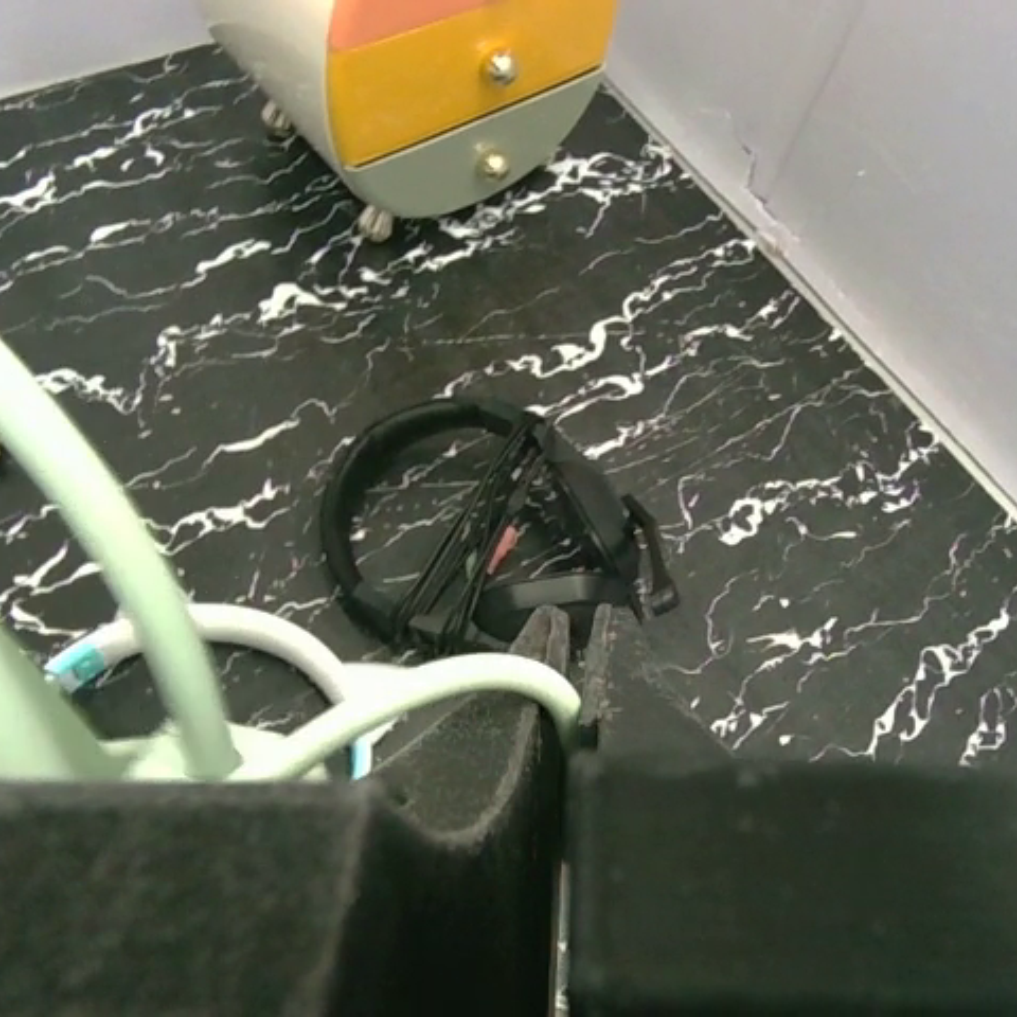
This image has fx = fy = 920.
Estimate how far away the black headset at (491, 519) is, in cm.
53.1
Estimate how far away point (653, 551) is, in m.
0.551
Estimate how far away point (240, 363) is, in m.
0.599
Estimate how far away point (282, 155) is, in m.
0.688
